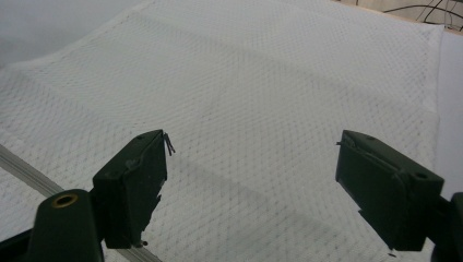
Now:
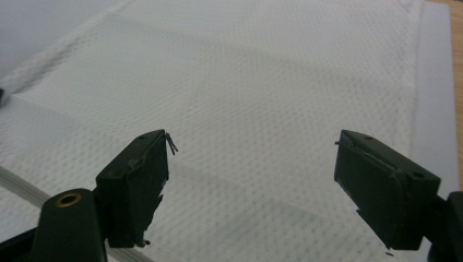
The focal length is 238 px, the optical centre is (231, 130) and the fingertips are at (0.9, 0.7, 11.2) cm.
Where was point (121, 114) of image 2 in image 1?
[141, 110]
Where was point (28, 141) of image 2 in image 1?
[42, 128]
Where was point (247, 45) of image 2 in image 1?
[270, 54]
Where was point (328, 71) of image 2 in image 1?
[350, 88]
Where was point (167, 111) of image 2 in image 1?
[188, 112]
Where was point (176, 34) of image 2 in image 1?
[199, 37]
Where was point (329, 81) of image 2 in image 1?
[351, 98]
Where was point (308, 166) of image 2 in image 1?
[320, 177]
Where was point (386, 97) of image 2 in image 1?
[407, 119]
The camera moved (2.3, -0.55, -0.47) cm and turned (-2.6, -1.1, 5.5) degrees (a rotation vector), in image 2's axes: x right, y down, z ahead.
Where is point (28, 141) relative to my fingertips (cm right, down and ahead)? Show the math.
Same point in image 1: (42, 128)
Lens distortion: small
Without the rotation = (42, 128) rotated by (2.6, 1.1, -5.5) degrees = (50, 135)
Parallax in x = 50 − 28 = 22 px
Pixels from centre = 50 − 231 = -181 px
Depth = (focal length × move right − pixels from centre × move ahead) / parallax = (238 × 2.3 − (-181) × (-0.47)) / 22 = (547.4 − 85.07) / 22 = 462.33 / 22 = 21.0 cm
Right of the camera = (x − centre x) × depth / focal length = (28 − 231) × 21.0 / 238 = -17.9 cm
Down from the camera = (y − centre y) × depth / focal length = (141 − 130) × 21.0 / 238 = 1.0 cm
From the fingertips = (right, down, depth) − fingertips = (-17.9, 1.0, 21.0) − (0.9, 0.7, 11.2) = (-18.8, 0.3, 9.8) cm
Between the fingers? no
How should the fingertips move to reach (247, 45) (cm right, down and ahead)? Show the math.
Same point in image 1: (270, 54)
Lens distortion: small
Without the rotation = (270, 54) rotated by (2.6, 1.1, -5.5) degrees = (267, 38)
Parallax in x = 267 − 247 = 20 px
Pixels from centre = 267 − 231 = 36 px
Depth = (focal length × move right − pixels from centre × move ahead) / parallax = (238 × 2.3 − 36 × (-0.47)) / 20 = (547.4 − (-16.92)) / 20 = 564.32 / 20 = 28.2 cm
Right of the camera = (x − centre x) × depth / focal length = (247 − 231) × 28.2 / 238 = 1.9 cm
Down from the camera = (y − centre y) × depth / focal length = (45 − 130) × 28.2 / 238 = -10.1 cm
From the fingertips = (right, down, depth) − fingertips = (1.9, -10.1, 28.2) − (0.9, 0.7, 11.2) = (1.0, -10.8, 17.0) cm
Between the fingers? no
